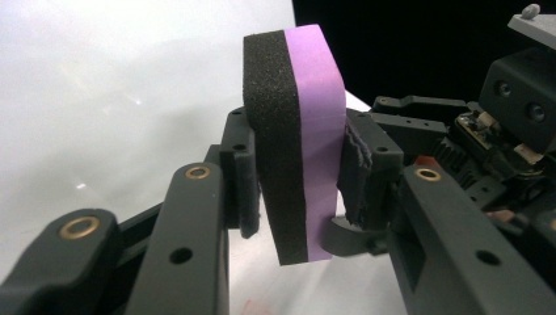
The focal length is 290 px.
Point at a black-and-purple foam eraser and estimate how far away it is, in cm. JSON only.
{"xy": [294, 93], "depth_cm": 9.0}
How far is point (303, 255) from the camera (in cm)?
14.4
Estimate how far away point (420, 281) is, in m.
0.066
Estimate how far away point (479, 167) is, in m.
0.148
